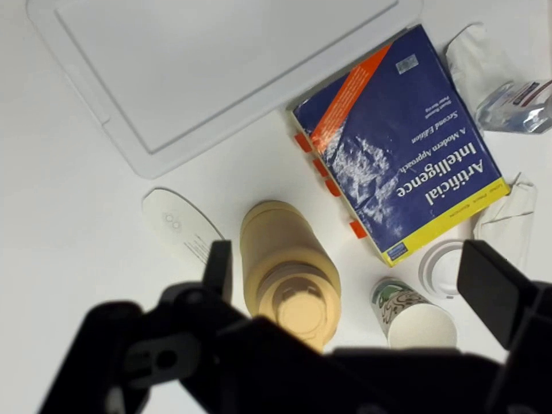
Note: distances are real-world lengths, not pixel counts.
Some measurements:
measured distance point <497, 394> to point <421, 84>:
491 mm
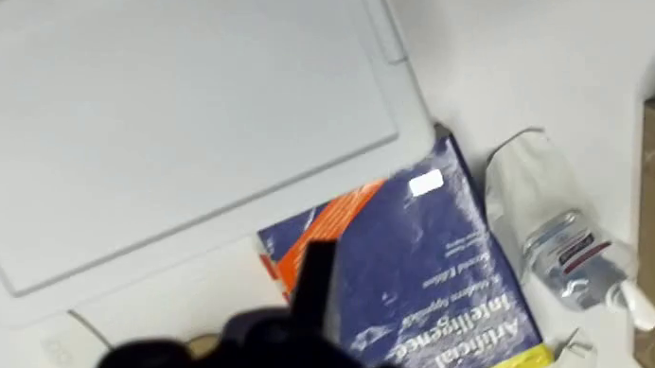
measured distance point <168, 18> to point <5, 105>:
118 mm
